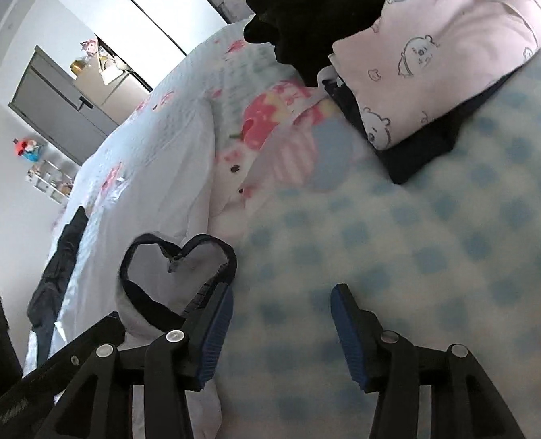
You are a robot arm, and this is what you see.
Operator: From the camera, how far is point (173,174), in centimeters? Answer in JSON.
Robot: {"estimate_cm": 31.6}
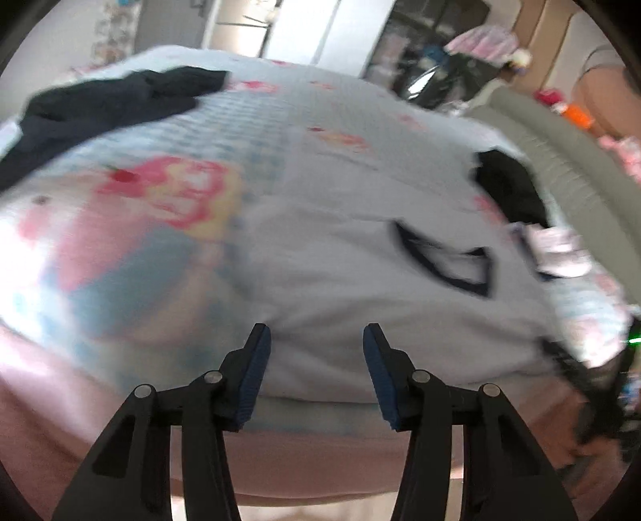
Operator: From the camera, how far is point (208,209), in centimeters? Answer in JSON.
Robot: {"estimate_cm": 16.7}
